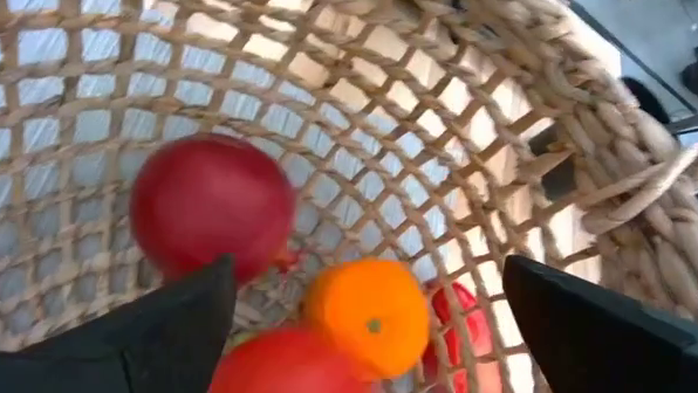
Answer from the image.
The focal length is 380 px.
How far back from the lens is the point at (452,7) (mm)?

Estimated at 159 millimeters.

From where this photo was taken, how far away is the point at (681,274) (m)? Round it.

It's 0.12 meters away.

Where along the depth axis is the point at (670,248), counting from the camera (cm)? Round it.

About 12 centimeters from the camera.

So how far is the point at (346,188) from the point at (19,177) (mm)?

I'd say 176 millimeters.

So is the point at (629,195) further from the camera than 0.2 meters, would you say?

No

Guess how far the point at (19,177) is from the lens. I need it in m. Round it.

Somewhere near 0.18 meters.

